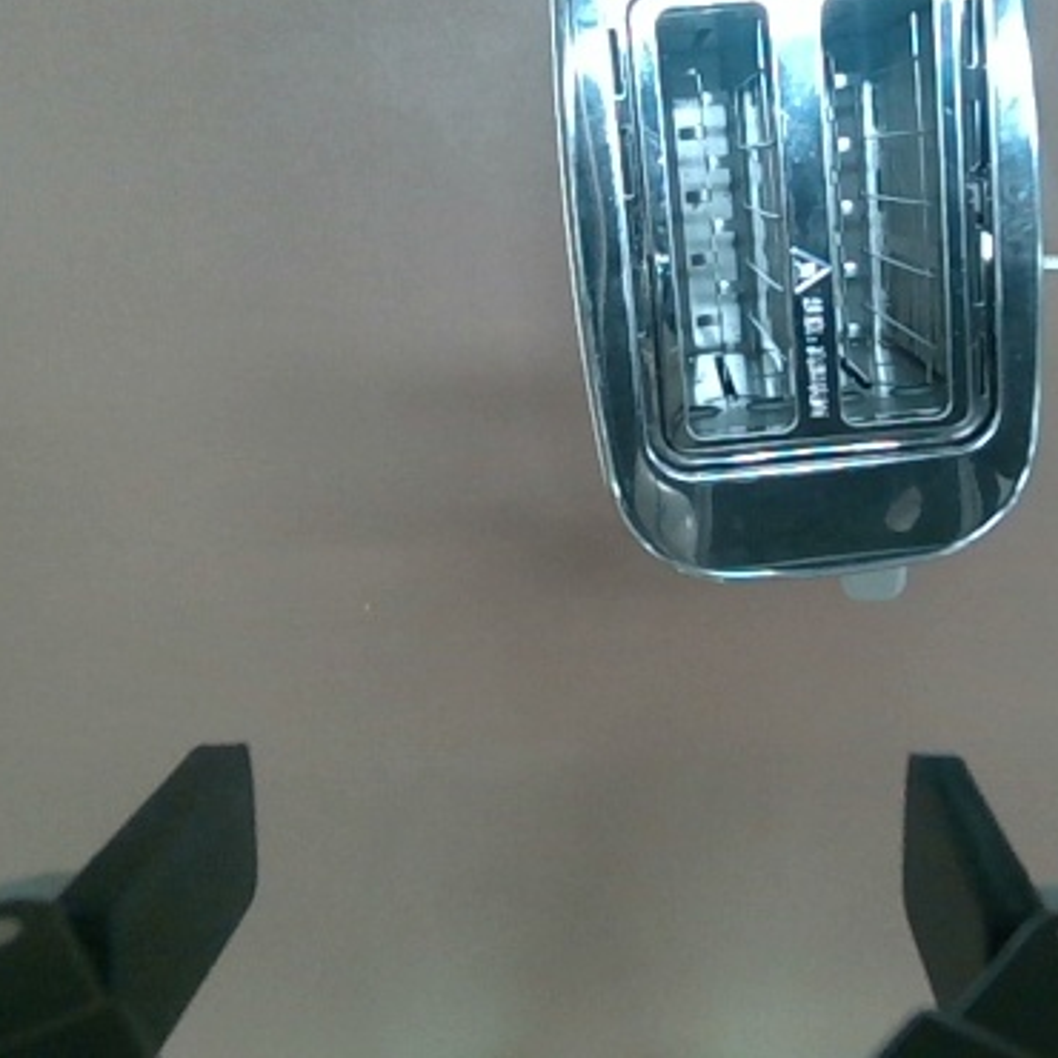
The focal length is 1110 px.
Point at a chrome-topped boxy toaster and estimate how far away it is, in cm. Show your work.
Pixel: (790, 41)
Edges: (567, 208), (1035, 177)
Size in the image = sqrt((1035 - 567)**2 + (208 - 177)**2) = 469 px
Actual size ~ 15.2 cm
Depth = focal length * actual size / size in the image = 1110 * 15.2 / 469 = 36.0 cm
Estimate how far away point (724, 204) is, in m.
0.455
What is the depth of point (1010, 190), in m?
0.359
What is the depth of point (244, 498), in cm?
56.1
